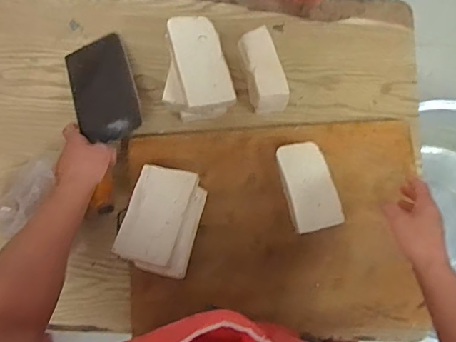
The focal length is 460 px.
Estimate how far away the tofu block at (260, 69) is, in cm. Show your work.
Endpoints: (254, 29), (275, 112)
Physical size ≈ 14.3 cm
Size in pixels = sqrt((275 - 254)^2 + (112 - 29)^2) = 86 px
Distance from the camera = focal length * physical size / size in pixels = 460 * 14.3 / 86 = 76.5 cm
